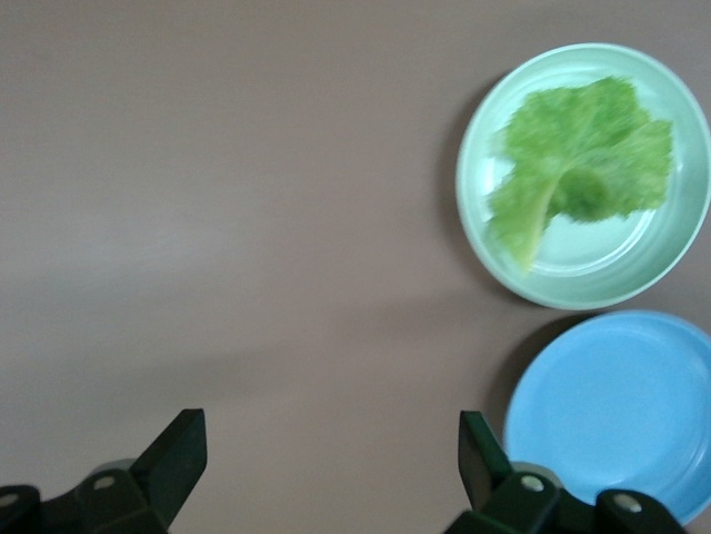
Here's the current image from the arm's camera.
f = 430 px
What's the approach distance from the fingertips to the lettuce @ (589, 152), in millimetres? Roughly 173 millimetres.
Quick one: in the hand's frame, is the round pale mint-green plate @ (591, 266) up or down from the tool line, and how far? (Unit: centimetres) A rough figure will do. Move the gripper 5 centimetres up.
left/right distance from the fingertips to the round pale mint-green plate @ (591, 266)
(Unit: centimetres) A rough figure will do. Roughly 20 centimetres to the right.
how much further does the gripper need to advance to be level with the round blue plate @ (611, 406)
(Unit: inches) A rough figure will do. Close to 8 inches.
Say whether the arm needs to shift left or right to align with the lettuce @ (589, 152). I'd say right.
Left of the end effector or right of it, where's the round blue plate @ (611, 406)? For the round blue plate @ (611, 406), it's right.
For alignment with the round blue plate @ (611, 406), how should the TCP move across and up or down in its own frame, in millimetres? Go 225 millimetres to the right and 70 millimetres down.
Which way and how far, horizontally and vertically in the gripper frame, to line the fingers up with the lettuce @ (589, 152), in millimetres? The alignment correction needed for the lettuce @ (589, 152) in the gripper's frame is 185 millimetres to the right and 138 millimetres up.
